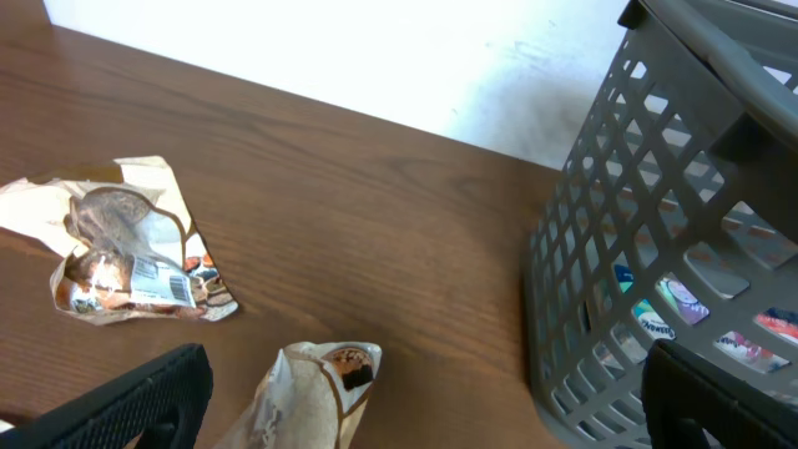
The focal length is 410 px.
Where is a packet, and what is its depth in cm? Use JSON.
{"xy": [104, 211], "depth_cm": 32.0}
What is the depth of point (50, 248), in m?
0.332
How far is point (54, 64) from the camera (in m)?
0.513
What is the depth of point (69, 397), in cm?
26.7
